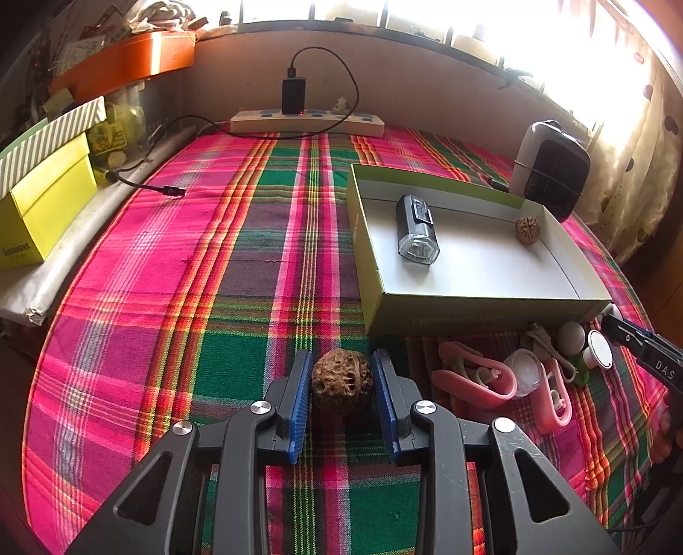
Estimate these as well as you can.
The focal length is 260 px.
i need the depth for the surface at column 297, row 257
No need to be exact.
18 centimetres.
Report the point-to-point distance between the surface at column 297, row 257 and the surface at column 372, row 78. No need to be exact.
46 centimetres.
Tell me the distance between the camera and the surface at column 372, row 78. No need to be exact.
39 centimetres.
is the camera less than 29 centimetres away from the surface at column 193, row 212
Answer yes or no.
Yes.
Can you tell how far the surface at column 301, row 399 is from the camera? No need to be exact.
9 centimetres.
